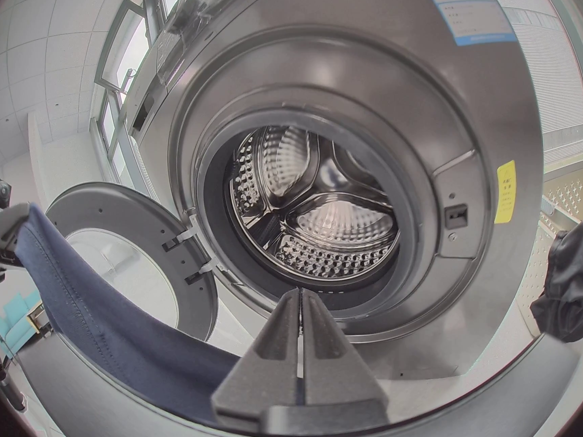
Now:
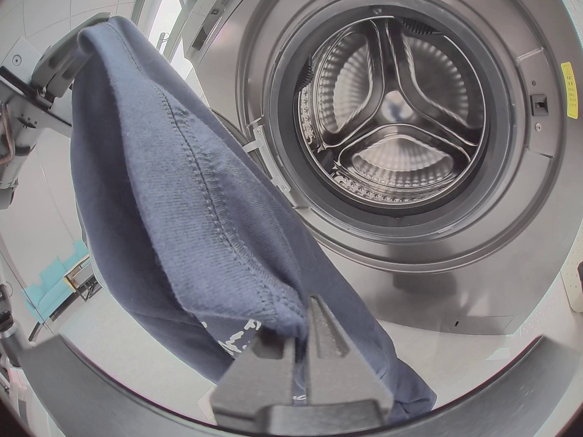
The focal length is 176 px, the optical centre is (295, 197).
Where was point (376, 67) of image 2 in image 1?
[312, 139]
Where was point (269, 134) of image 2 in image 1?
[201, 222]
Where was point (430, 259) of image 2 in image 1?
[357, 333]
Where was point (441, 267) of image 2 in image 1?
[369, 339]
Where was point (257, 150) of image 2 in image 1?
[195, 236]
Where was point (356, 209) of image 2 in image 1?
[288, 285]
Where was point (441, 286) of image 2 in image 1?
[375, 351]
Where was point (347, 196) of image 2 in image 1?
[280, 272]
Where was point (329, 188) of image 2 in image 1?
[262, 265]
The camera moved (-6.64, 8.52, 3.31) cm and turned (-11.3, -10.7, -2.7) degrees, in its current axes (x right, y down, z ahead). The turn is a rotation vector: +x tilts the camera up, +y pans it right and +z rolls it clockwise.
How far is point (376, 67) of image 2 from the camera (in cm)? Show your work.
Match in image 1: (312, 139)
Lens distortion: too large to triangulate
Depth ≈ 35.0 cm
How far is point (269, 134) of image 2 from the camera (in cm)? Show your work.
Match in image 1: (201, 222)
Lens distortion: too large to triangulate
Depth ≈ 28.6 cm
